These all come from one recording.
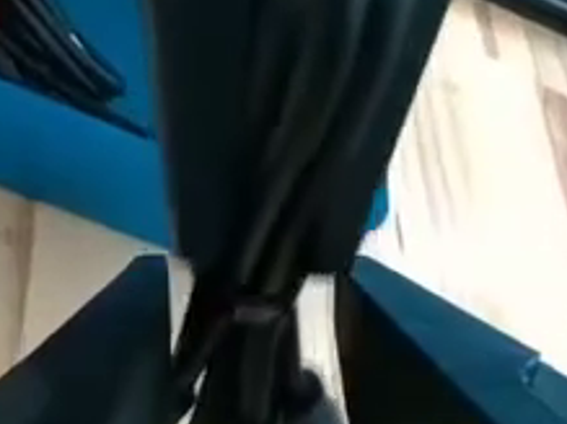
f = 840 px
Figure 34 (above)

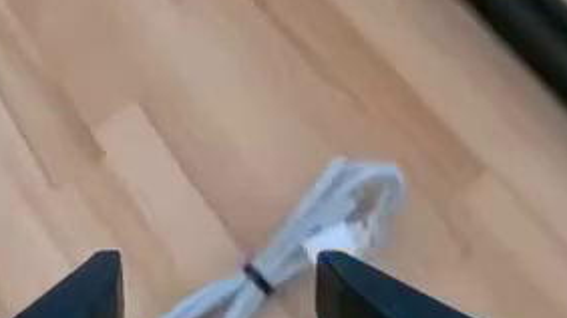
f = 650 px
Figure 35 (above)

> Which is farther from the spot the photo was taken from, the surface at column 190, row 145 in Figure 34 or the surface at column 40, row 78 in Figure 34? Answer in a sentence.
Comparing the surface at column 190, row 145 in Figure 34 with the surface at column 40, row 78 in Figure 34, the object at greater depth is the surface at column 40, row 78 in Figure 34.
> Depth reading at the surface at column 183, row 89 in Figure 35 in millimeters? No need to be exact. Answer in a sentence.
The camera depth at the surface at column 183, row 89 in Figure 35 is 275 mm.
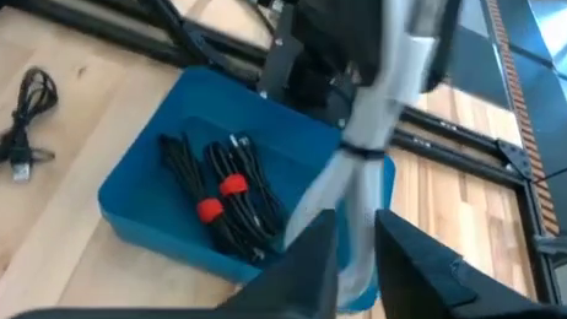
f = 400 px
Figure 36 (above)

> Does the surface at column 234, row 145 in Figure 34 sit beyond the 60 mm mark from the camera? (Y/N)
Y
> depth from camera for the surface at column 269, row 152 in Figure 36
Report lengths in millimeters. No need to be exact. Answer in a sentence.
The camera depth at the surface at column 269, row 152 in Figure 36 is 486 mm.
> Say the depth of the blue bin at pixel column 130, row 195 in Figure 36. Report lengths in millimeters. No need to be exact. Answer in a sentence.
By my estimate, the blue bin at pixel column 130, row 195 in Figure 36 is 401 mm from the camera.
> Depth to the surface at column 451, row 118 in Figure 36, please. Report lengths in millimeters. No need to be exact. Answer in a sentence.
The surface at column 451, row 118 in Figure 36 has a depth from the camera of 623 mm.
